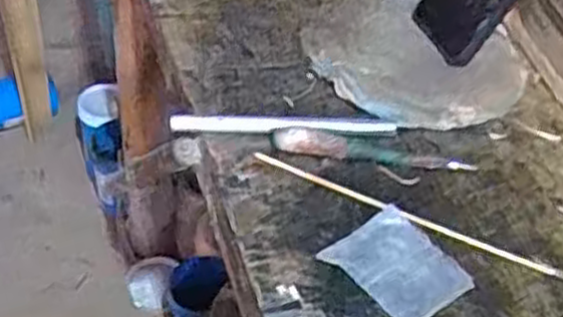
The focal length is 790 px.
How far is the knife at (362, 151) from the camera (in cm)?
55.2
